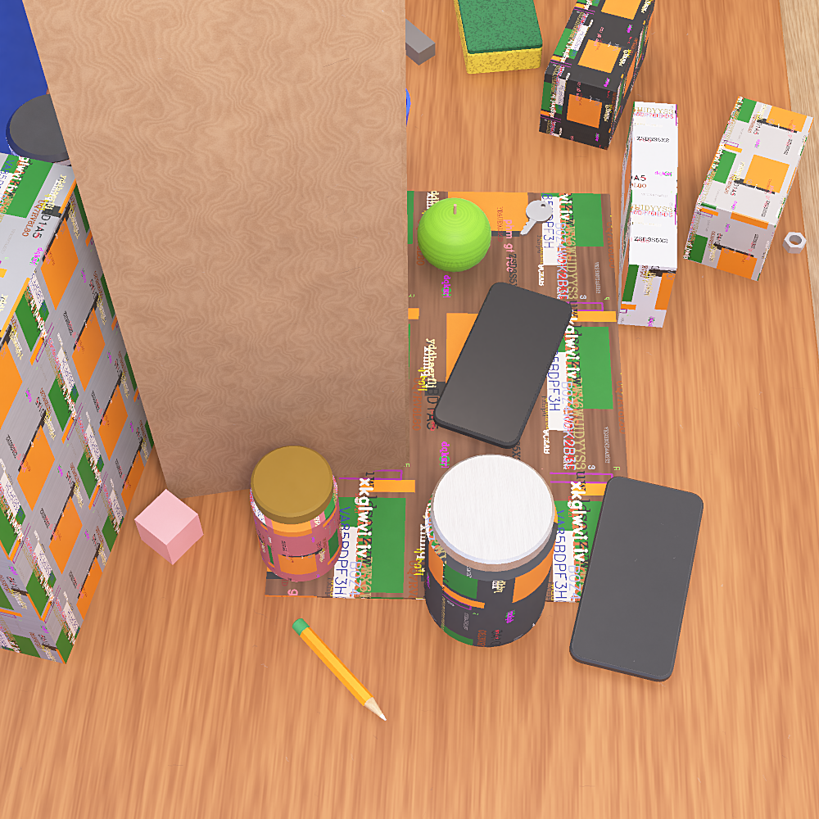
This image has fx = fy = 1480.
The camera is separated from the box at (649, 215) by one thousand one hundred sixty-five millimetres.
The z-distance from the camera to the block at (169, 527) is one thousand eighty millimetres.
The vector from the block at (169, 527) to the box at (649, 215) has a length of four hundred forty-two millimetres.
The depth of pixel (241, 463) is one thousand ninety-seven millimetres.
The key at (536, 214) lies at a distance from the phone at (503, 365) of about one hundred sixty-one millimetres.
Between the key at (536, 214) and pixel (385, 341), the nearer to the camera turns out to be pixel (385, 341).
